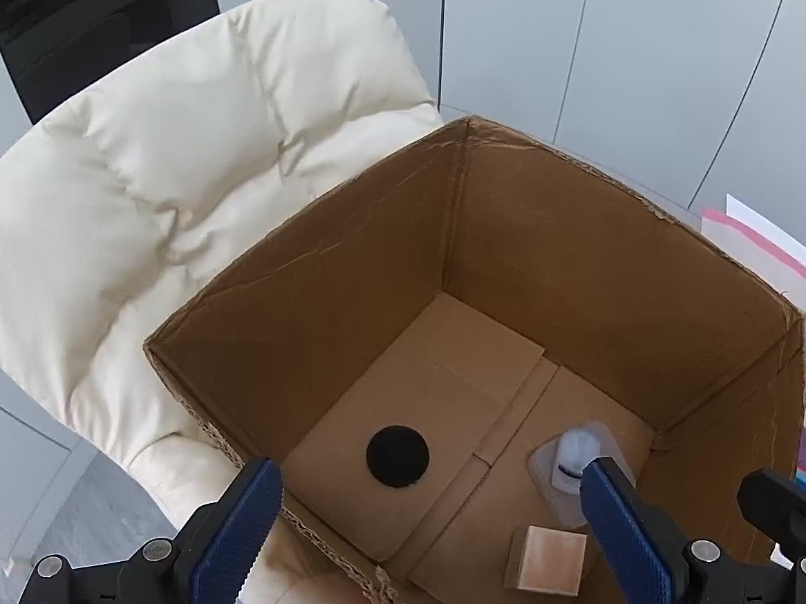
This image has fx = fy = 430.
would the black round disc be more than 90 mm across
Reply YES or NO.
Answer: NO.
